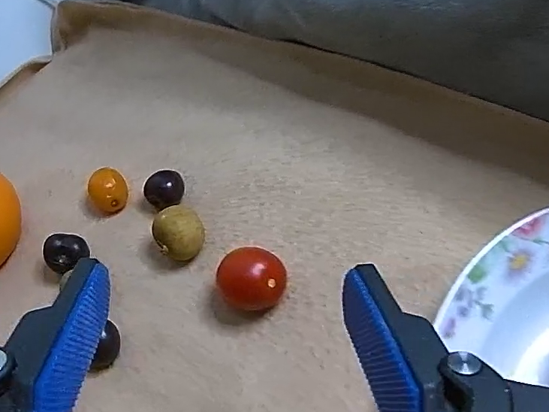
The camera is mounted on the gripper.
Panning a tight window horizontally from the red tomato at (252, 277) toward the small orange tomato at (107, 191): is that a pan to the right or left?
1. right
2. left
Answer: 2
Suppose the small orange tomato at (107, 191) is pushed on its left side, camera view. Does it slide toward the red tomato at (252, 277)?
1. no
2. yes
Answer: 2
Suppose you tipped the photo onto its side so its top edge faced right. Which of the red tomato at (252, 277) or the small orange tomato at (107, 191) would sit nearer the left edge?
1. the small orange tomato
2. the red tomato
Answer: 2
